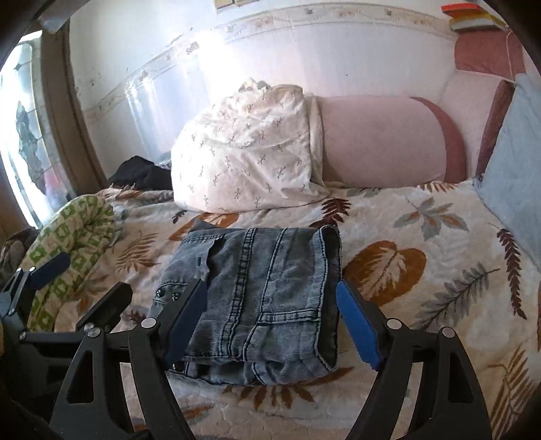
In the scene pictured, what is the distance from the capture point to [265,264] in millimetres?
237

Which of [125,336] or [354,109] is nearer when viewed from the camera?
[125,336]

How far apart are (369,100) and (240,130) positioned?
0.369m

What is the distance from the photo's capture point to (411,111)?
395 millimetres

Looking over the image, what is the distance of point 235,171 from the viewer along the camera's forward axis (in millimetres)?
428

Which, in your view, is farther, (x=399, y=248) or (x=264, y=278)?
(x=399, y=248)

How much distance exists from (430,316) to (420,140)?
422mm

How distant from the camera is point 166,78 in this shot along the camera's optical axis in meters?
0.658

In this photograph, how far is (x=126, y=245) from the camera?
44.8 centimetres

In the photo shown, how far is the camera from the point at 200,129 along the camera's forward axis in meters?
0.484

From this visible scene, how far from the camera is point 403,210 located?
35.4 cm

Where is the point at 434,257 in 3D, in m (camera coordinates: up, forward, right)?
(-0.049, 0.243, 0.255)

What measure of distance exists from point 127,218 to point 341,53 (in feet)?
2.973

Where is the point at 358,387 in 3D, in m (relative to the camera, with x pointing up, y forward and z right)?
(-0.163, 0.147, 0.090)

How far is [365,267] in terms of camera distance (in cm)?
27.3

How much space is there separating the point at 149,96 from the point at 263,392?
111.1 centimetres

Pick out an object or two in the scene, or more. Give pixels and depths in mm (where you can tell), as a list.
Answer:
- grey-blue cushion [514,176]
- leaf-patterned bedspread [406,237]: 295 mm
- white flower-print pillow [243,159]: 415 mm
- pink bolster [379,142]: 415 mm

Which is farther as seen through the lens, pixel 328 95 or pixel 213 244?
pixel 328 95
